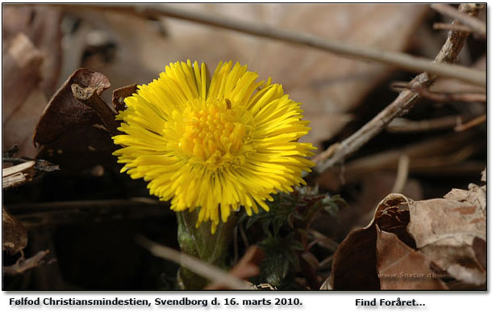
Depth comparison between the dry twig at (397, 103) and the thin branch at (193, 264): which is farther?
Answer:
The dry twig.
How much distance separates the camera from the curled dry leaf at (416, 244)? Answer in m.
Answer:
0.100 metres.
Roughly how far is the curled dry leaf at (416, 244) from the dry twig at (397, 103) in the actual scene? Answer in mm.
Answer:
26 millimetres.
